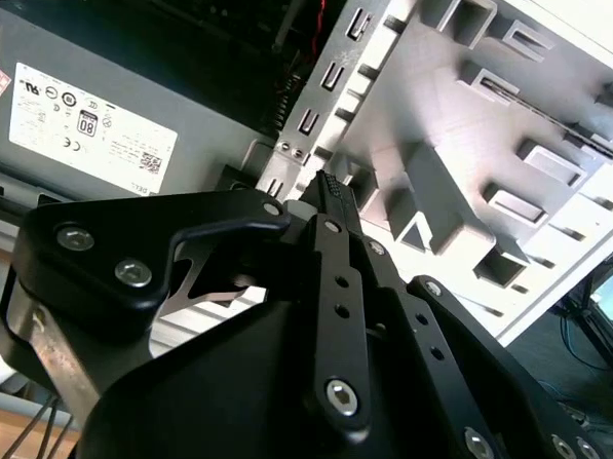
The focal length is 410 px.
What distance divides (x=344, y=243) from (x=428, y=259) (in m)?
0.334

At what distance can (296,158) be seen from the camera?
18.8 centimetres

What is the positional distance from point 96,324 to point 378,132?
1.023 feet

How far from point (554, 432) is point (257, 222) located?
8.1cm

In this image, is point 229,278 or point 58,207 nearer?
point 58,207

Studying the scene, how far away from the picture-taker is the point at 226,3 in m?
0.289

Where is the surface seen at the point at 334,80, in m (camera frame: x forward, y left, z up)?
(0.168, -0.011, 0.062)

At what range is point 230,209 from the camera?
10.8 cm

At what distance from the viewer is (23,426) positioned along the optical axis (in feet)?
2.171

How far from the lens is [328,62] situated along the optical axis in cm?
16.4

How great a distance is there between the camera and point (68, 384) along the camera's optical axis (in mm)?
72

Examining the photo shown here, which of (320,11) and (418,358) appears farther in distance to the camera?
(320,11)

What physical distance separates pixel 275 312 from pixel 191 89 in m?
0.147

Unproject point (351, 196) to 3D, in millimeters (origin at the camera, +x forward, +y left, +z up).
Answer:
(156, -17, 13)

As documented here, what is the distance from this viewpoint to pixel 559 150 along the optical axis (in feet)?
1.157

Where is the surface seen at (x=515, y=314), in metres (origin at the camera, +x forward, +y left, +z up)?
(0.469, -0.240, -0.098)

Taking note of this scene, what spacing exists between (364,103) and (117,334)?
304mm

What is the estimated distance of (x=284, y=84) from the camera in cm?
28.5

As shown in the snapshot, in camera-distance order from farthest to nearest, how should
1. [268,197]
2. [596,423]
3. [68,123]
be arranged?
[596,423]
[68,123]
[268,197]

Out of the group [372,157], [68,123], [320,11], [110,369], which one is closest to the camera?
[110,369]

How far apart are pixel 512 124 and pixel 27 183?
0.354m

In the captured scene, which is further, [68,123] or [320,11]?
[68,123]

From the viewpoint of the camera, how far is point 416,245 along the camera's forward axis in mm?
369
